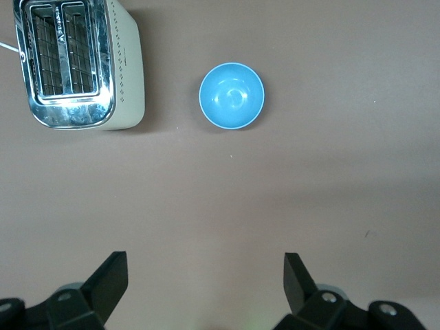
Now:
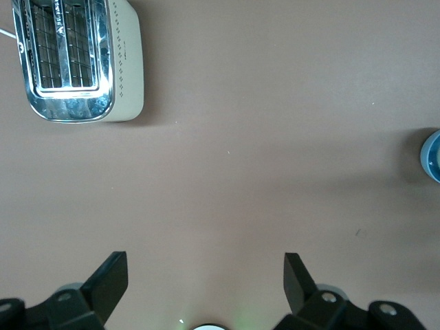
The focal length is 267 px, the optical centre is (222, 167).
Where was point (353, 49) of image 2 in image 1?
[352, 48]
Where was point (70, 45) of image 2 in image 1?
[71, 53]
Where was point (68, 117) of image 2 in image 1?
[69, 123]
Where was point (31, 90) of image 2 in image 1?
[33, 98]
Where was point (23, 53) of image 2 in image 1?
[24, 62]
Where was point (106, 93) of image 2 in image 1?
[107, 99]
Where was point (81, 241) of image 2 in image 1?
[84, 252]
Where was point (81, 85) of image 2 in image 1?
[82, 91]
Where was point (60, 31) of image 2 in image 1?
[61, 39]
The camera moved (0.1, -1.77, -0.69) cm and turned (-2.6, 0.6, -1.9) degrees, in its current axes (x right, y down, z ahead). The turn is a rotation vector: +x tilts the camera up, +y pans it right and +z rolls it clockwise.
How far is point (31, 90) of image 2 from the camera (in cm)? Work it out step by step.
In image 1: (33, 98)
Lens distortion: small
Without the rotation = (33, 98) rotated by (2.6, -0.6, 1.9) degrees = (29, 78)
Parallax in y = 78 − 90 = -12 px
Pixels from centre = 78 − 167 = -89 px
Depth = (focal length × move down − pixels from centre × move ahead) ÷ parallax = (267 × (-1.77) − (-89) × (-0.69)) ÷ (-12) = (-472.59 − 61.41) ÷ (-12) = -534 ÷ (-12) = 44.5 cm
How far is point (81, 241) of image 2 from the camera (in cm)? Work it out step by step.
In image 1: (84, 252)
Lens distortion: small
Without the rotation = (84, 252) rotated by (2.6, -0.6, 1.9) degrees = (80, 235)
Parallax in y = 235 − 241 = -6 px, too small to triangulate
Estimated depth ≈ 66.8 cm
